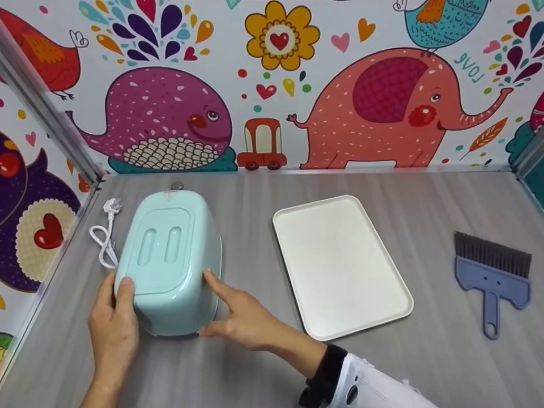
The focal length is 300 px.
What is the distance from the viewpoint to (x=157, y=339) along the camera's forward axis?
1.824ft

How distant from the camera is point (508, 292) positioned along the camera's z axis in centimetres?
57.2

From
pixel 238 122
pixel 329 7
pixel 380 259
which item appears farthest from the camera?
pixel 238 122

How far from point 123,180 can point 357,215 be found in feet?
2.043

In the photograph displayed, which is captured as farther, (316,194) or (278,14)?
(316,194)

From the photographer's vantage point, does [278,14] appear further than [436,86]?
No

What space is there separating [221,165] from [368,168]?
1.365 feet

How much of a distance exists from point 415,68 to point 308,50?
234 millimetres

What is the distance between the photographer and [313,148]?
781 millimetres

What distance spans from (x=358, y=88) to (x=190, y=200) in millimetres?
437

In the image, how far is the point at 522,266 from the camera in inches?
23.57

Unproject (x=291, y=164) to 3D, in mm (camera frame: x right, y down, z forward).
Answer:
(55, -111, 831)

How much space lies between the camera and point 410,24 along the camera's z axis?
540 mm

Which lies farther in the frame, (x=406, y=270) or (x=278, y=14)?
(x=406, y=270)

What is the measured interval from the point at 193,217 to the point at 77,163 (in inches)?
19.10

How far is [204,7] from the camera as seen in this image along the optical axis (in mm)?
534

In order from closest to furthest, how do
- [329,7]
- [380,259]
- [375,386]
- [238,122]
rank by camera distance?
[375,386] → [329,7] → [380,259] → [238,122]

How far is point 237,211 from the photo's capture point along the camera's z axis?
73.2 cm

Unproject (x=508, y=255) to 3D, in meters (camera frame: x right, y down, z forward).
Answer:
(0.513, 0.111, 0.615)

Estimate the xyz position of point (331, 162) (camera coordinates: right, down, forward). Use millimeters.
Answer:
(166, -117, 817)

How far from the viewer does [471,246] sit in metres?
0.635

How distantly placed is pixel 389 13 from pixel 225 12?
30.1cm

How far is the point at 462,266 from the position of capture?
1.997ft
